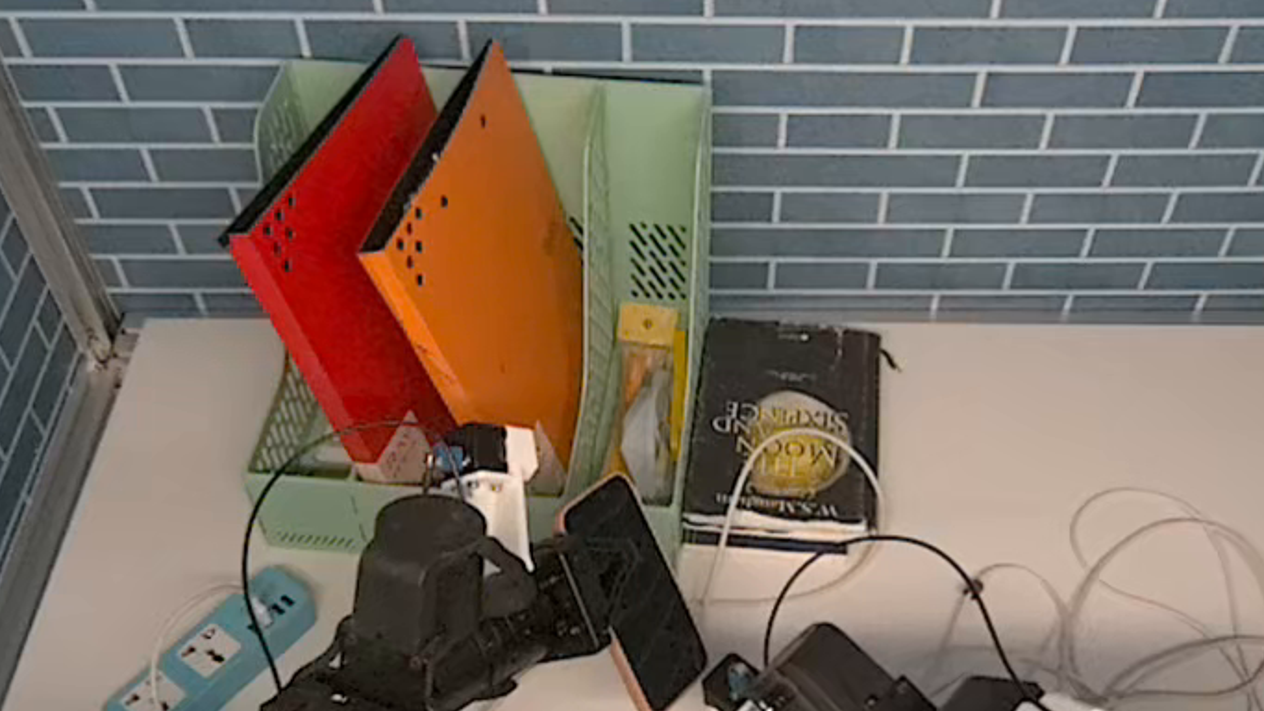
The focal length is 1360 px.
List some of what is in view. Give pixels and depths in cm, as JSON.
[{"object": "orange folder", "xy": [461, 245], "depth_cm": 88.6}, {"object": "yellow item in organizer", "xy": [652, 347], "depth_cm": 118.8}, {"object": "red folder", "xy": [298, 247], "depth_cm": 88.7}, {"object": "black book", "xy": [785, 458], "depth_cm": 110.2}, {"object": "green plastic file organizer", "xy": [300, 467], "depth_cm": 111.4}]
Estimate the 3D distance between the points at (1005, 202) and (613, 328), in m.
0.356
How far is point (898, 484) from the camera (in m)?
1.117
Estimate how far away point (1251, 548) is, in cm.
107.5
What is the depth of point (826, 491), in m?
1.081
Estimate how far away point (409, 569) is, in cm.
66.2
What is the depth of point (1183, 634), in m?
1.036
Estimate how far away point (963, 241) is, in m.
1.208
